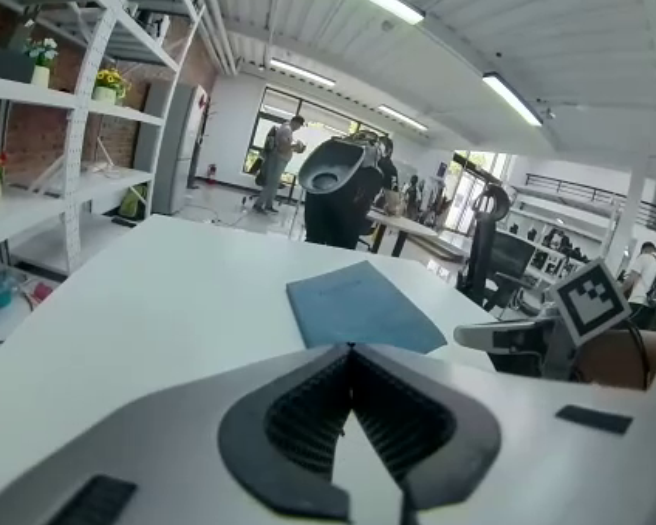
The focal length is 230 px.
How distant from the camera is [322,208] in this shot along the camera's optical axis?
1.398 meters

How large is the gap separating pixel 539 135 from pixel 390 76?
2.692 m

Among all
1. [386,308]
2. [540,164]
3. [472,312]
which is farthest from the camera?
[540,164]

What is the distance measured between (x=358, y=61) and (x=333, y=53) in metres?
0.420

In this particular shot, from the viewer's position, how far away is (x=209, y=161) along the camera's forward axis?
180.59 inches

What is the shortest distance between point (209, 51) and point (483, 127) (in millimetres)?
5223

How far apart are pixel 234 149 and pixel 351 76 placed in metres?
2.966

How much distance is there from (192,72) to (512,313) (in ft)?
20.203

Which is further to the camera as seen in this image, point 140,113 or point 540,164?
point 540,164

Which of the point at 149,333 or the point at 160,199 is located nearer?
the point at 149,333

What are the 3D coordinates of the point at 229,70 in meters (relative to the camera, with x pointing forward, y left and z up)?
(3.750, 2.148, 3.914)

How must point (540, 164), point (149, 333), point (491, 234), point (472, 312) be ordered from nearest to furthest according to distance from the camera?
1. point (149, 333)
2. point (472, 312)
3. point (491, 234)
4. point (540, 164)

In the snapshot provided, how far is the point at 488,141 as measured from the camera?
358.1 centimetres

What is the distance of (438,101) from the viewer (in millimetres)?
3199

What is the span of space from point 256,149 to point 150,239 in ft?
16.886

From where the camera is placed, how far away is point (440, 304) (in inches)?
19.80

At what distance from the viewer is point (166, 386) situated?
176 millimetres

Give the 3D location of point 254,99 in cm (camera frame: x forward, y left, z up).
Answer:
(431.6, 168.7, 351.6)

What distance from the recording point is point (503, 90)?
1.695 m

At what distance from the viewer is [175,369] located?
0.196m

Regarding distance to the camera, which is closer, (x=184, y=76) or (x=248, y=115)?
(x=184, y=76)

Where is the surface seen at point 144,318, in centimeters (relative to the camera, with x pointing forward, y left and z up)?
(23.4, 20.9, -6.8)

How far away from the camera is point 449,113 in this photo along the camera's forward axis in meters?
3.448
